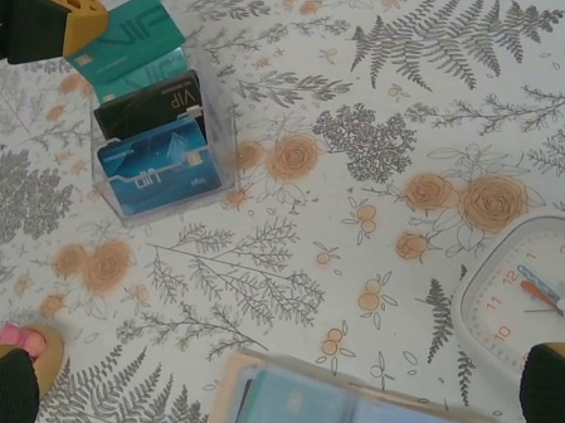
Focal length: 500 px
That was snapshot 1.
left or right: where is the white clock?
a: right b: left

a

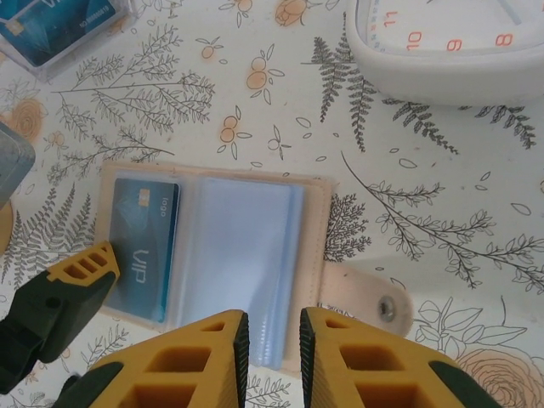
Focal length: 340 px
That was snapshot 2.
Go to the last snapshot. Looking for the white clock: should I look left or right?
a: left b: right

b

